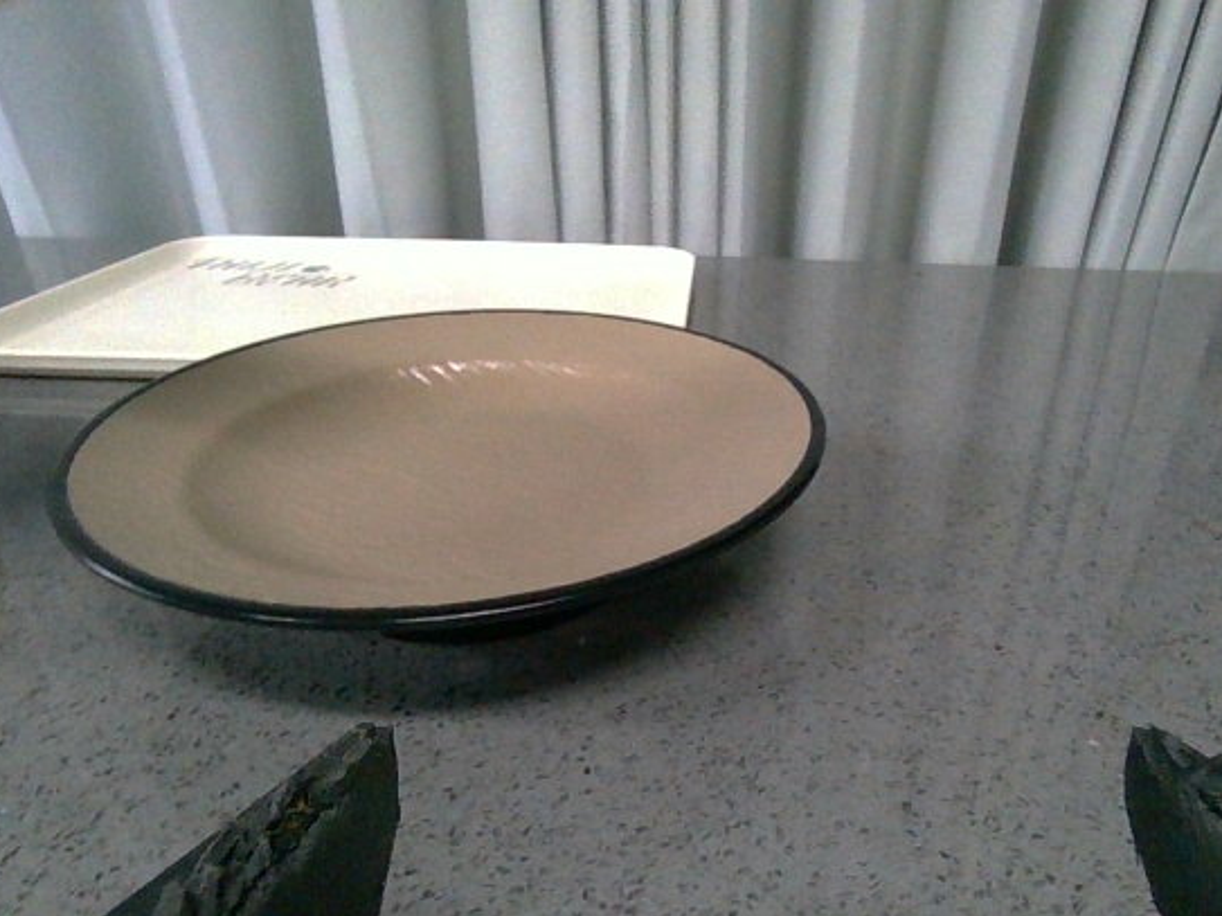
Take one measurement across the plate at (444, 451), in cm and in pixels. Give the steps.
Actual size ≈ 19.9 cm
Opposite edges: (50, 512), (821, 442)
Size in the image = √((821 - 50)² + (512 - 442)²) = 774 px
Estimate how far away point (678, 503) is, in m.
0.262
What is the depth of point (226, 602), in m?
0.187
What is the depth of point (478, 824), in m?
0.198
